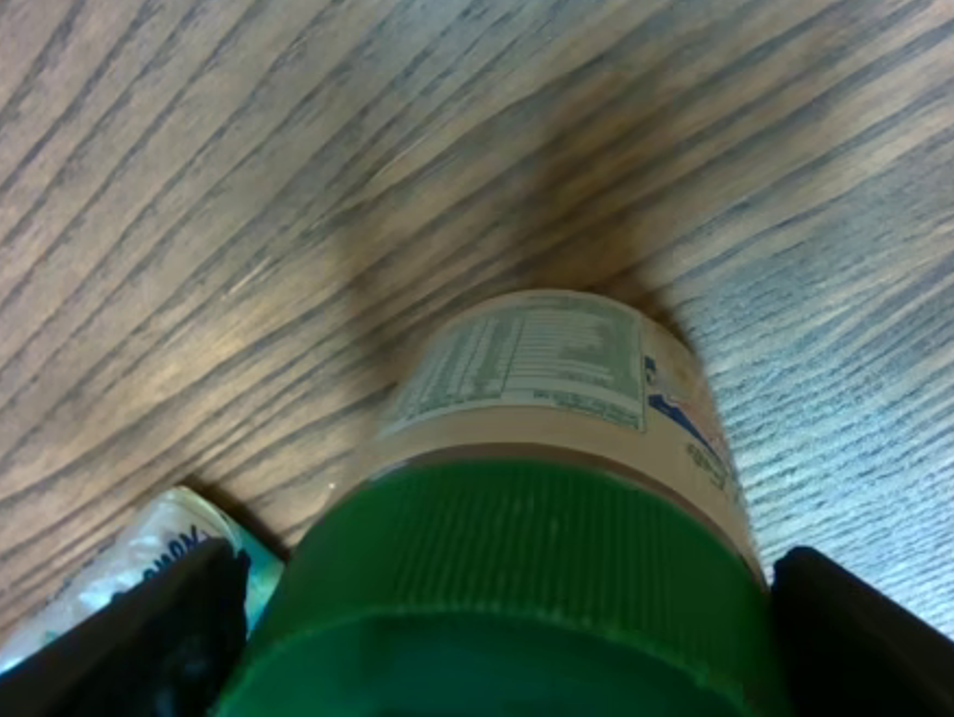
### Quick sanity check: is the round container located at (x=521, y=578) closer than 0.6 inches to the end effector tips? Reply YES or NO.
NO

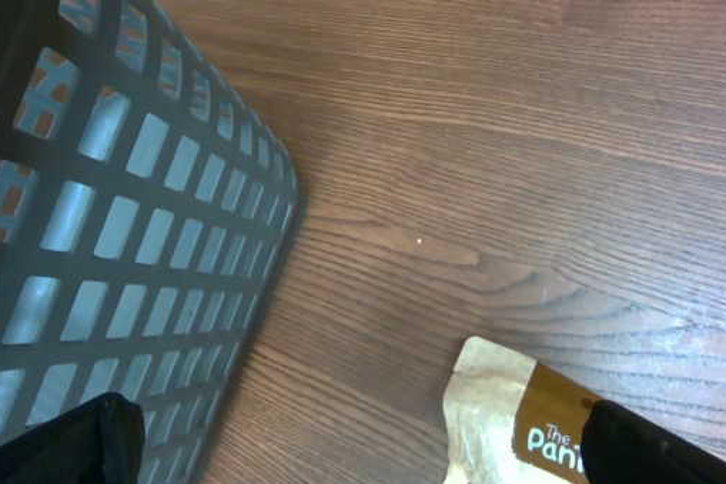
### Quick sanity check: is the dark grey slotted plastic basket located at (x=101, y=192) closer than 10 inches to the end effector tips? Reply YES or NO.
YES

